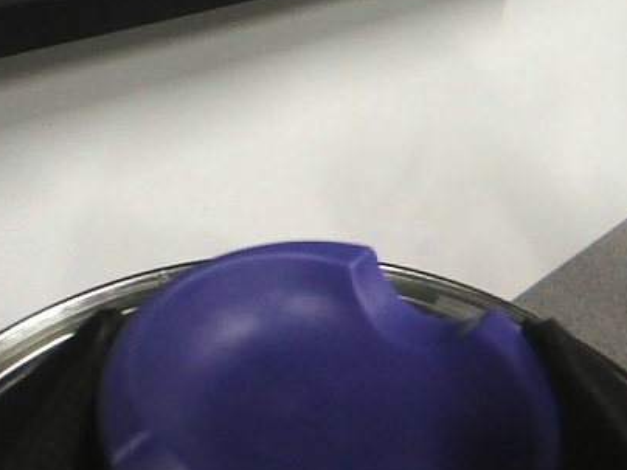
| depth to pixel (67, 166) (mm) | 326 |
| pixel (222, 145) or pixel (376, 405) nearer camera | pixel (376, 405) |
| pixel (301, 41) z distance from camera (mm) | 390 |
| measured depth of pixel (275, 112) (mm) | 393 |
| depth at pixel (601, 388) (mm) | 92 |
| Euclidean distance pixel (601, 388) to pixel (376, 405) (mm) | 30 |
